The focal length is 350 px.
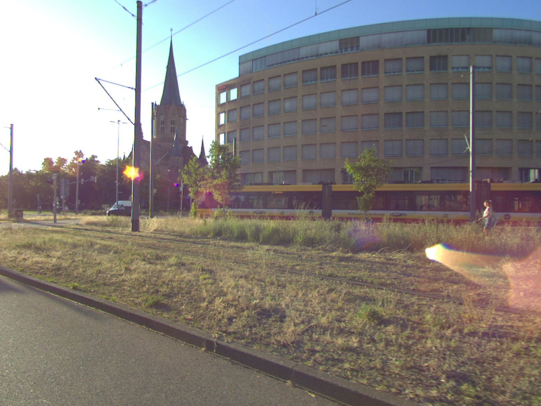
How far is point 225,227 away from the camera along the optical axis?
46.6 feet

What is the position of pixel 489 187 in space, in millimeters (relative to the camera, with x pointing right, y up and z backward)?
(15730, 1092, -26821)

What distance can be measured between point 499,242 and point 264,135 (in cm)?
4667

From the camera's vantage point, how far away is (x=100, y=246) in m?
10.8

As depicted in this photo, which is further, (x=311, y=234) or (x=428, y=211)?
(x=428, y=211)

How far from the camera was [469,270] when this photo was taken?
7.92m

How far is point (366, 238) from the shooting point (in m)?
10.9

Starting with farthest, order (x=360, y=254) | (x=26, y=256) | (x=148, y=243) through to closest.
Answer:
(x=148, y=243), (x=360, y=254), (x=26, y=256)

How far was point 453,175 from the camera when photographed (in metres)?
47.5

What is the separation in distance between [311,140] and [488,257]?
43.0 m

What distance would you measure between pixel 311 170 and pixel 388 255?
42.0 meters

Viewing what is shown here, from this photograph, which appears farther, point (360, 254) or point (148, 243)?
point (148, 243)

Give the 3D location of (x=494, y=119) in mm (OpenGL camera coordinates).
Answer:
(28431, 10315, -47238)

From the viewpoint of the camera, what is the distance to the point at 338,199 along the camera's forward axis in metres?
29.6

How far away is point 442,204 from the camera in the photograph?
2740cm

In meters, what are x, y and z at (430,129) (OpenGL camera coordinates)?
(20.43, 9.18, -47.07)

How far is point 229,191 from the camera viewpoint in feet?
61.1

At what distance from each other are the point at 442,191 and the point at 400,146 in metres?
21.5

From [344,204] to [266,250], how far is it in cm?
1995

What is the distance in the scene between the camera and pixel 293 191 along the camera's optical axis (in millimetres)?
30786

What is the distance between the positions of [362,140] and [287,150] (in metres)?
10.5

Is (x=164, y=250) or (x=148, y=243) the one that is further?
(x=148, y=243)

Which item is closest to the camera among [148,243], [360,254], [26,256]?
[26,256]
